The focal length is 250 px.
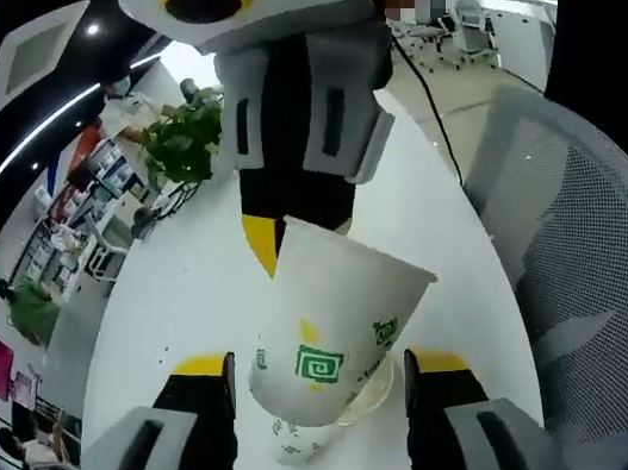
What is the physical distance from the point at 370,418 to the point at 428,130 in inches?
78.62

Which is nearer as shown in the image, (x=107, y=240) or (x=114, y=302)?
(x=114, y=302)

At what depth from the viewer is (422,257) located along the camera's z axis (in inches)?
11.99

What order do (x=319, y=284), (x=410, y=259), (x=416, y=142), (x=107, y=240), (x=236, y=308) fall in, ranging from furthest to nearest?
(x=107, y=240)
(x=416, y=142)
(x=236, y=308)
(x=410, y=259)
(x=319, y=284)

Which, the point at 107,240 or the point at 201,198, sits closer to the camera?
the point at 201,198

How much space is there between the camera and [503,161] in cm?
26.0

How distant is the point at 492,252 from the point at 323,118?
281 millimetres

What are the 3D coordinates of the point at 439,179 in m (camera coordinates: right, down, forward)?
(0.203, -0.092, 0.368)

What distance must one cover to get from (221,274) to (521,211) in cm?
54.2

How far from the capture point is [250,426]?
10.07 inches

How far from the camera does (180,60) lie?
3949mm

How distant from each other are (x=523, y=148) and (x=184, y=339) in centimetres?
63.6

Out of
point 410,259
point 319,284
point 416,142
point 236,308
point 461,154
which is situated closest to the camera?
point 319,284

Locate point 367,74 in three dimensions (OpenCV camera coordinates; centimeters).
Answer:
(2.0, -6.1, 8.1)

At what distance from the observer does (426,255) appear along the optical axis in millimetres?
304

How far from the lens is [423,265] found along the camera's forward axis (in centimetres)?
29.7

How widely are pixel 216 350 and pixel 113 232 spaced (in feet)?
9.76

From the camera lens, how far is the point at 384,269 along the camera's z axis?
8.3 centimetres

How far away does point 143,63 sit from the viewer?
12.077 ft

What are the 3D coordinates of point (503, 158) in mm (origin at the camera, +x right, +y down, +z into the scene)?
(255, -104, 258)

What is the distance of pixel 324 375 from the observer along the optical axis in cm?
9.3

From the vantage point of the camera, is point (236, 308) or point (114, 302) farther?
point (114, 302)

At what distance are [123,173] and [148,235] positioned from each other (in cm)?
460.9
